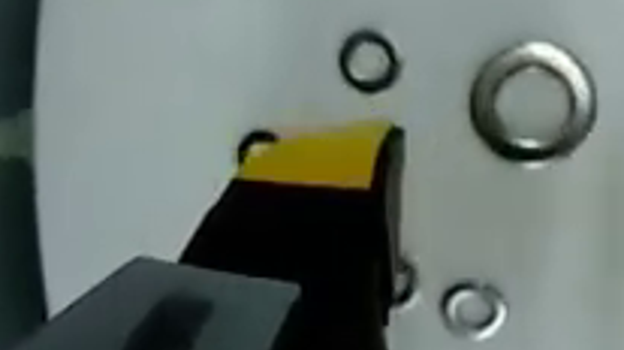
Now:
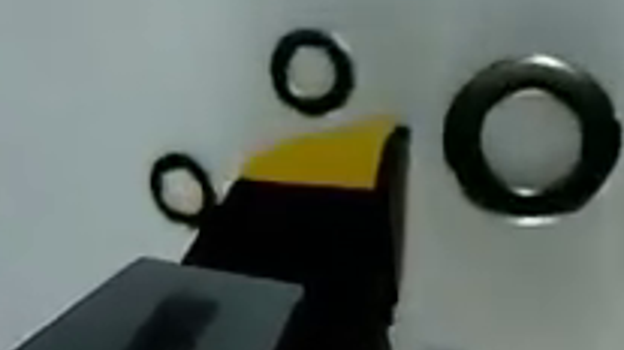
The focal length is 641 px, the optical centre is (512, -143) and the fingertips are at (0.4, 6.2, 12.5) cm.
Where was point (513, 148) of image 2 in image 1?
[520, 112]
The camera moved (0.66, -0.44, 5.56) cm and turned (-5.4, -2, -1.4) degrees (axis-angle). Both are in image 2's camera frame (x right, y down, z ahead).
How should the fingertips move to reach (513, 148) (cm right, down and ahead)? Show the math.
Match in image 1: (520, 112)
Lens distortion: significant, but it mostly cancels in the depth
With the camera's turn undone = (520, 112) rotated by (5.4, 2, 1.4) degrees = (536, 45)
Disparity in y = 45 - 148 = -103 px
Pixels from centre = 45 - (-143) = 188 px
Depth = (focal length * move down - pixels from centre * move ahead) / disparity = (641 * (-0.44) - 188 * 5.56) / (-103) = (-282.04 - 1045.28) / (-103) = -1327.32 / (-103) = 12.9 cm
Right of the camera ~ 0.0 cm
Down from the camera ~ 6.3 cm
From the fingertips = (right, down, depth) - fingertips = (0.0, 6.3, 12.9) - (0.4, 6.2, 12.5) = (-0.4, 0.1, 0.4) cm
Would the fingertips close on that exact spot? yes
